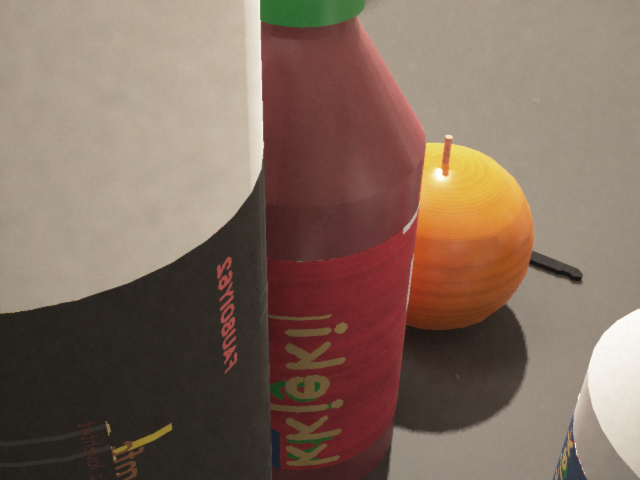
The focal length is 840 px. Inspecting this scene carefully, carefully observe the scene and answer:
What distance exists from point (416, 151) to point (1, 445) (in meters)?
0.122

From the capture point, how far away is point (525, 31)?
53.7 cm

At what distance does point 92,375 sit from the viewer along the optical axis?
4.59 inches

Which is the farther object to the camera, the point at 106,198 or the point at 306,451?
the point at 306,451

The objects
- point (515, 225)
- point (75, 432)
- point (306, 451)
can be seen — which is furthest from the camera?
point (515, 225)

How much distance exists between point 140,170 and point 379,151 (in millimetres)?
100

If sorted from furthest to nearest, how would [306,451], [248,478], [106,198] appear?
[306,451] → [248,478] → [106,198]

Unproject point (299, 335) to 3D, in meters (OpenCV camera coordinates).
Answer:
(-0.005, 0.025, 0.215)

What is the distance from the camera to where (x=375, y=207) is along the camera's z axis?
7.77 inches

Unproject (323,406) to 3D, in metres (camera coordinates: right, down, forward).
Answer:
(0.001, 0.047, 0.234)

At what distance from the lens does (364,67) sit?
0.194 metres

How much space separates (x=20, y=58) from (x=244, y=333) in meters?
0.066

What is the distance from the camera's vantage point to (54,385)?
0.115 meters

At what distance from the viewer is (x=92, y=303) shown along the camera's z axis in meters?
0.109

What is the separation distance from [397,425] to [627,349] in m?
0.132

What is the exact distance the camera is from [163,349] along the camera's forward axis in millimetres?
122

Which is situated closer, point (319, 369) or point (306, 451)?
point (319, 369)

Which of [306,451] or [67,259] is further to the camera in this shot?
[306,451]

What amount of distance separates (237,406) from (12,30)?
0.081 m

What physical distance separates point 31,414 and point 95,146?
0.043m

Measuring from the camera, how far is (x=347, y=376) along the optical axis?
229mm

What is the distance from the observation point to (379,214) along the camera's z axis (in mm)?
200

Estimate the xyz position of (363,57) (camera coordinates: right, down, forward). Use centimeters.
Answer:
(1.0, -4.2, 19.4)
